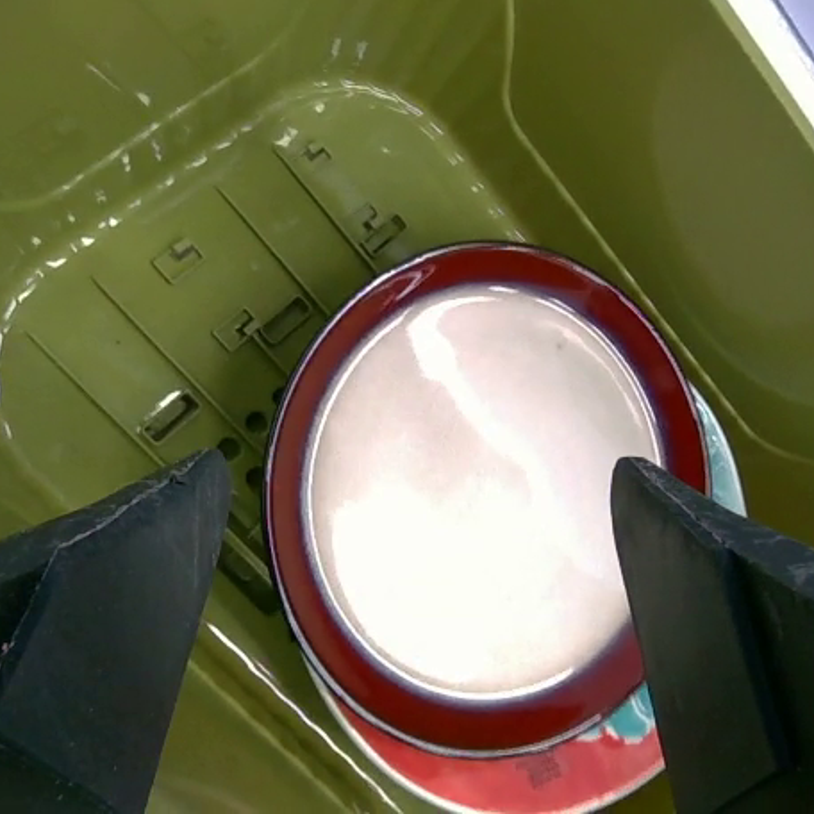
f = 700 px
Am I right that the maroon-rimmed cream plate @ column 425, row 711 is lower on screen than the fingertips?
Yes.
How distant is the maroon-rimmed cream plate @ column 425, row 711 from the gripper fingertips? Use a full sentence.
Measured at the fingertips, my distance to the maroon-rimmed cream plate is 5.7 inches.
